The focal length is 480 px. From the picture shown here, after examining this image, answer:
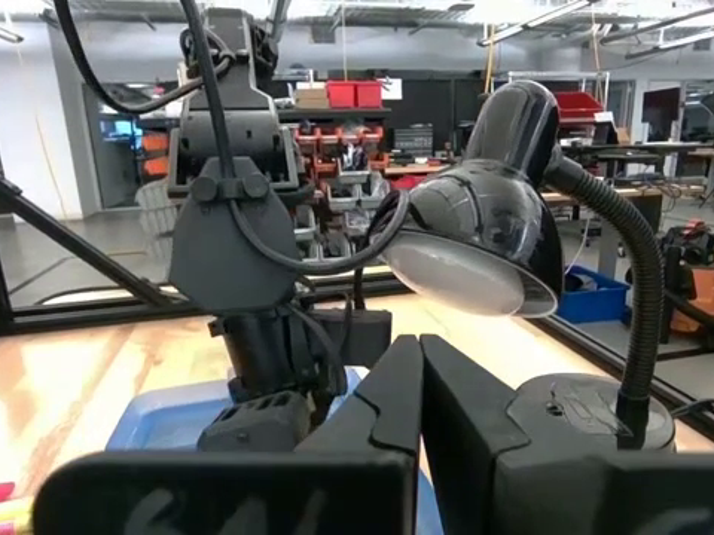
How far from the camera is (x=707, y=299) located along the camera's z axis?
2.06 meters

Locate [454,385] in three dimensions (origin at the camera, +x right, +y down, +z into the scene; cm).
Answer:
(1.6, 1.9, 7.7)

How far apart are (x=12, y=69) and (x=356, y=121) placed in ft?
14.03

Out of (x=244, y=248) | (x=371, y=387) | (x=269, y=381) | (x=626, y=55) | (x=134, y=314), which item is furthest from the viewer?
(x=626, y=55)

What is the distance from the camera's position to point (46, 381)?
21.72 inches

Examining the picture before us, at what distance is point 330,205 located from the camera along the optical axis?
244.0 centimetres

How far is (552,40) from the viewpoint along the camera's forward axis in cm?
493.6

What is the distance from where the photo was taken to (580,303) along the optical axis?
2.28m

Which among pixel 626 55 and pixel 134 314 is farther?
pixel 626 55

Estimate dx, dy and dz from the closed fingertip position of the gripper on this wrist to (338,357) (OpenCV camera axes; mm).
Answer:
(-25, 37, 192)

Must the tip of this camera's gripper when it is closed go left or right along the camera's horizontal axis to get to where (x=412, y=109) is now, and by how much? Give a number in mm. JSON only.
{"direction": "right", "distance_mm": 517}

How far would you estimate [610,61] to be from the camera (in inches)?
191.31

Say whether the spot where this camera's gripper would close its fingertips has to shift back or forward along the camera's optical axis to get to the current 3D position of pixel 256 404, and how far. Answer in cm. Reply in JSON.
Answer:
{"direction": "forward", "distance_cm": 15.8}

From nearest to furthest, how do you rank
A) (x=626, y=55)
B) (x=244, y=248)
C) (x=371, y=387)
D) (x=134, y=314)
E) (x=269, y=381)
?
(x=371, y=387) < (x=244, y=248) < (x=269, y=381) < (x=134, y=314) < (x=626, y=55)

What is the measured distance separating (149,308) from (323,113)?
1.75 m

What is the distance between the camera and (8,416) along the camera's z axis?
48.3cm

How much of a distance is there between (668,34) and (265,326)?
236.79 inches

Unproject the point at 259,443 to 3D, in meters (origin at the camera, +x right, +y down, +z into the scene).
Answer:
(-0.049, 0.088, 0.244)

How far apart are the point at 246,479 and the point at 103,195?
569.4cm

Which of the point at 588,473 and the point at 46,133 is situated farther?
the point at 46,133

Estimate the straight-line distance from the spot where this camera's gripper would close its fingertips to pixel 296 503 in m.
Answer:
0.08

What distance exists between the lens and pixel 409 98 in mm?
4569

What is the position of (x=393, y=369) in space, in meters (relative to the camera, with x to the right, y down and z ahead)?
(0.006, 0.018, 0.085)

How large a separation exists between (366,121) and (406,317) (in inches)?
73.49

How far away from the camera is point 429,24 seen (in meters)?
4.89

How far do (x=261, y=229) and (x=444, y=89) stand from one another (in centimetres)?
472.6

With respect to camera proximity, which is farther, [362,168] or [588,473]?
[362,168]
